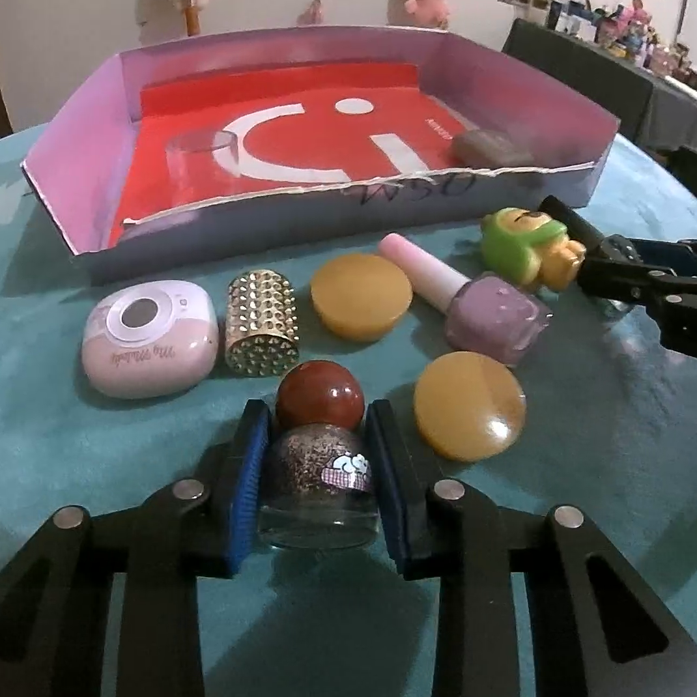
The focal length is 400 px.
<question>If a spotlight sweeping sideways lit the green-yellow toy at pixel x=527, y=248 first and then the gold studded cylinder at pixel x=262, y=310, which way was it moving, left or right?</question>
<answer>left</answer>
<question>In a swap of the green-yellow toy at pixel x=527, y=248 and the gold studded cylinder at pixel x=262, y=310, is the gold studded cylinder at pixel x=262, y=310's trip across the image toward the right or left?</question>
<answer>right</answer>
